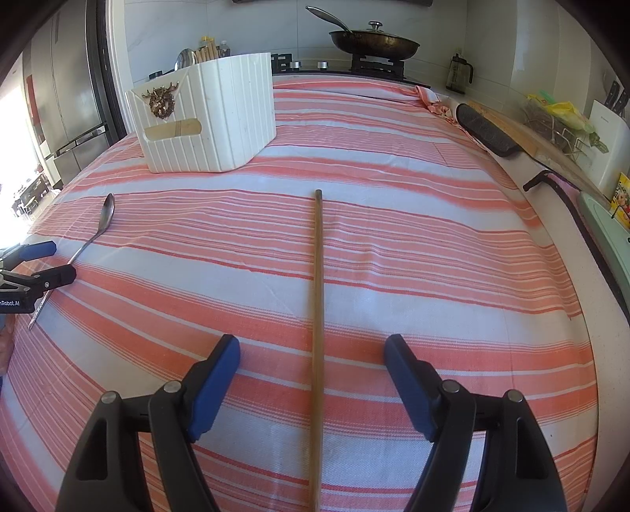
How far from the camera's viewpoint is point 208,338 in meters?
0.122

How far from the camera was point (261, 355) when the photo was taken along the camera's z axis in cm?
11.7

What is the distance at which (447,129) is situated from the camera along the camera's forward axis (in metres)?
0.364

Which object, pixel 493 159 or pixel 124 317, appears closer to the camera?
pixel 124 317

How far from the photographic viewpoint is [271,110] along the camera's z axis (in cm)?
25.6

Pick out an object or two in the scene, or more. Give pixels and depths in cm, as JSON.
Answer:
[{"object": "single wooden chopstick", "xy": [318, 315], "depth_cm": 13.1}]

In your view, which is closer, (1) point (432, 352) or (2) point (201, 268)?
(1) point (432, 352)

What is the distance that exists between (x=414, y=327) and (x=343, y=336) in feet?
0.136

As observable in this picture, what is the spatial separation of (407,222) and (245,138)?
0.187m

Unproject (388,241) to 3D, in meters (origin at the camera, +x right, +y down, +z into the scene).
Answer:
(0.056, -0.022, 0.166)

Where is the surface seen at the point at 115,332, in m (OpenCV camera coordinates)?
(-0.130, 0.041, 0.118)

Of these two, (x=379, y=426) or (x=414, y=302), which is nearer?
(x=379, y=426)

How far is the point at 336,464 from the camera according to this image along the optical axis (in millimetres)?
82

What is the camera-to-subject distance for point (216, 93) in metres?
0.166

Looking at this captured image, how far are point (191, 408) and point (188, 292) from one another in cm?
9.3

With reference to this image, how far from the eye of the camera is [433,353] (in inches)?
4.49

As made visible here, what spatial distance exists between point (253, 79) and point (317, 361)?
10.67 inches

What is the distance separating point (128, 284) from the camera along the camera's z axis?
0.468 ft
